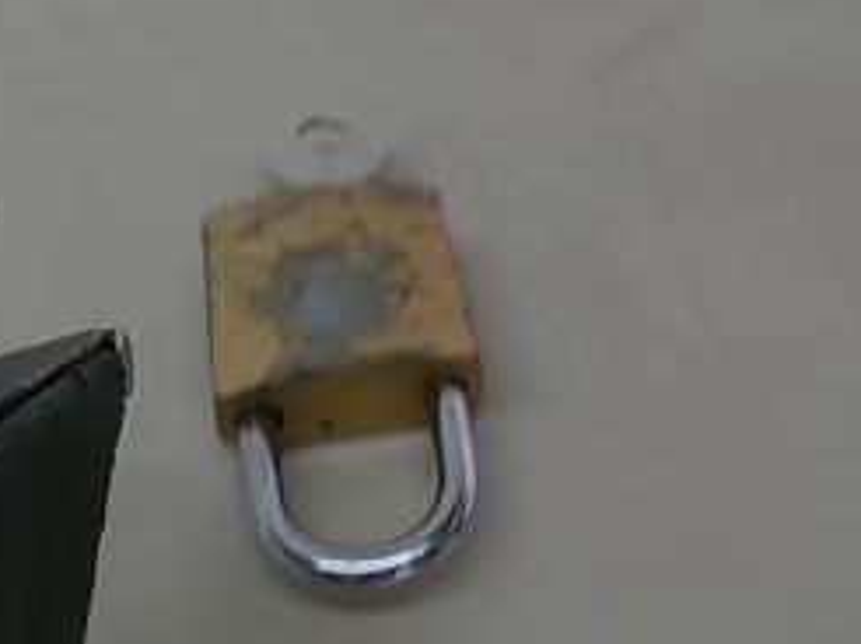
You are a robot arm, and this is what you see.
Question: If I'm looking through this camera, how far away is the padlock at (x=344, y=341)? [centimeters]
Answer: 11.7 centimeters

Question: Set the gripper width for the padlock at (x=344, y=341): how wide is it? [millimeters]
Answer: 22 millimeters

